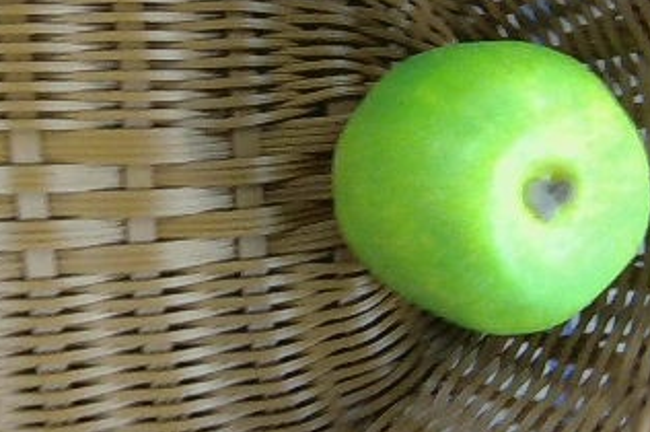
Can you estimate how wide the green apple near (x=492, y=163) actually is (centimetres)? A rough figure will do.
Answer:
8cm.
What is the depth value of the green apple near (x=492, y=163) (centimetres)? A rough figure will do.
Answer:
24cm.
